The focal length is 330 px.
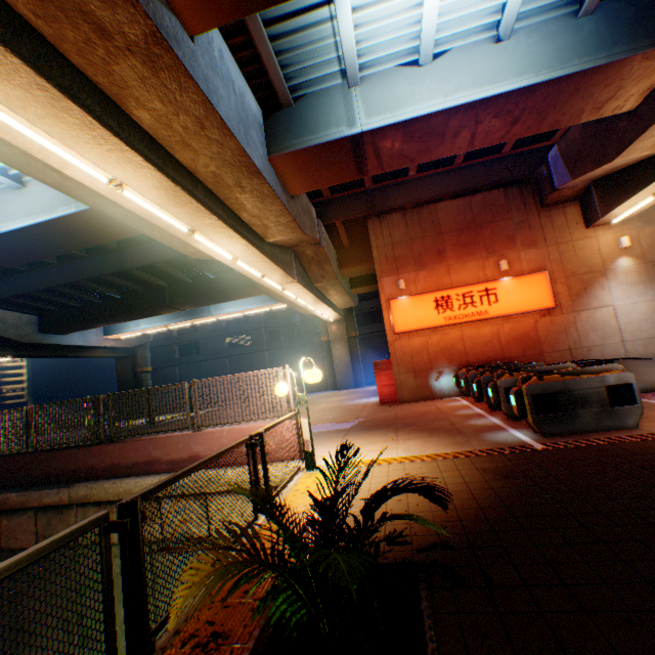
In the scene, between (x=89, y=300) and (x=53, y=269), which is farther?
(x=89, y=300)

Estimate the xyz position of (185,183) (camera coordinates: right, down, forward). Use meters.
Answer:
(-3.10, -3.14, 7.15)

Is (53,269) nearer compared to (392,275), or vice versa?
(392,275)

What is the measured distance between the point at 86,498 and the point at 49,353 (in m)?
23.5

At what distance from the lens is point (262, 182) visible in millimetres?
8234

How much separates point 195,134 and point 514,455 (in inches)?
330

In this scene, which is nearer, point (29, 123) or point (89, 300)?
point (29, 123)

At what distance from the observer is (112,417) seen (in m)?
8.54

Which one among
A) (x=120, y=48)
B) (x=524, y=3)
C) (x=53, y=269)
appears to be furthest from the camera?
(x=53, y=269)

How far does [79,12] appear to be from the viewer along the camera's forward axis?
13.5ft

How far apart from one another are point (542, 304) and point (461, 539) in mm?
13255

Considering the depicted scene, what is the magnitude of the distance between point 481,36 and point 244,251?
834 centimetres

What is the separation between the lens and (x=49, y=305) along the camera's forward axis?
894 inches

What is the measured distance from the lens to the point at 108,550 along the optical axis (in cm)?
247

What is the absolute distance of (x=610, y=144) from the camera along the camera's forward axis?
31.9 ft

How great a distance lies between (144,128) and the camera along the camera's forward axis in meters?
6.03

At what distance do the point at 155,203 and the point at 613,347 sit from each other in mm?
16963

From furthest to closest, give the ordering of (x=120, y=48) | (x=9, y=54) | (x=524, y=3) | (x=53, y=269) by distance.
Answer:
(x=53, y=269) > (x=524, y=3) > (x=120, y=48) > (x=9, y=54)

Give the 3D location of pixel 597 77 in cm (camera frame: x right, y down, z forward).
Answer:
(621, -576, 754)

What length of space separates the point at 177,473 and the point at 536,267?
15.6m

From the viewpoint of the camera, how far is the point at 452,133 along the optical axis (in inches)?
344

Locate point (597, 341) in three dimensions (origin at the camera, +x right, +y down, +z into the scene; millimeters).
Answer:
(11052, 566, 13422)

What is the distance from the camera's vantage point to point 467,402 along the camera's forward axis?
39.7ft
